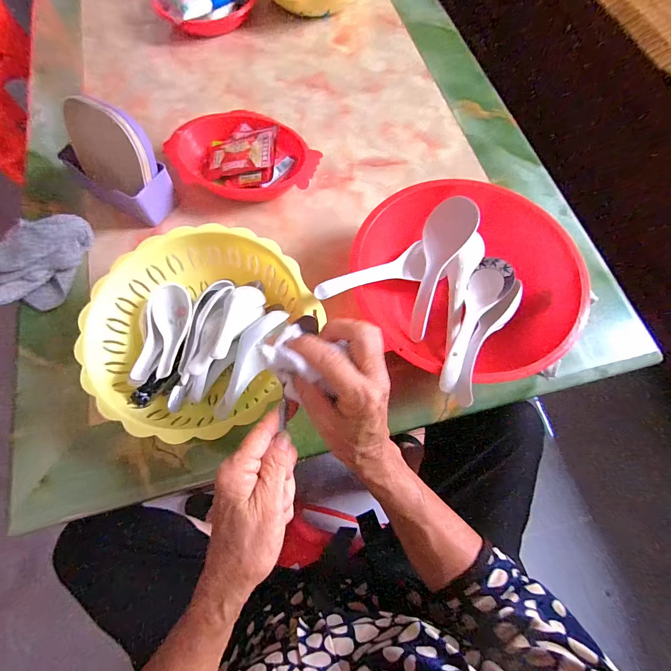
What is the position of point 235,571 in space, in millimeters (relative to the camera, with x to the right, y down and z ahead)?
(-63, 148, 208)

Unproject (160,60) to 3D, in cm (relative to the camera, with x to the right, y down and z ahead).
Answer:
(-32.4, -50.7, 63.2)

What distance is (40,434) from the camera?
382mm

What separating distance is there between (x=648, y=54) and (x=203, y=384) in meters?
1.08

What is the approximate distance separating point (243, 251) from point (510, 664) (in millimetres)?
452

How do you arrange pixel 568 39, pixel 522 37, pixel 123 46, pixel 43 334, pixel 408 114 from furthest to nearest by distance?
pixel 522 37
pixel 568 39
pixel 123 46
pixel 408 114
pixel 43 334

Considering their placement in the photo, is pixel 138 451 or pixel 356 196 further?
pixel 356 196

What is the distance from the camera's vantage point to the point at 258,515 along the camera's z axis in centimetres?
22.1

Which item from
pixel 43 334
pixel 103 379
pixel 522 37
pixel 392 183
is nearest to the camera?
pixel 103 379

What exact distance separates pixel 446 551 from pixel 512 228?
0.36 meters

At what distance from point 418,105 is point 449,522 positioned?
617 millimetres

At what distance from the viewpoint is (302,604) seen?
0.35m

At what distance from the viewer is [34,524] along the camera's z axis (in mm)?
352

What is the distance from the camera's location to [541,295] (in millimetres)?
408

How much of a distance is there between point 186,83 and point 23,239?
0.40m

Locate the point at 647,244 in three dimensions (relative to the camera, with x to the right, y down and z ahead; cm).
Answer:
(71.4, -20.8, 83.1)

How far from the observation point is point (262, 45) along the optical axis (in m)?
0.65

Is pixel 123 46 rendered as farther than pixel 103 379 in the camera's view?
Yes

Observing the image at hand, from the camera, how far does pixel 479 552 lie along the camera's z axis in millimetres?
299

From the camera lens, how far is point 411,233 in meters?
0.44

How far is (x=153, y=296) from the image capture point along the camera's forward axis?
0.39 metres

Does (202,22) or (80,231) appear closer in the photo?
(80,231)

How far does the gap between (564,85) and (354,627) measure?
1.23 m
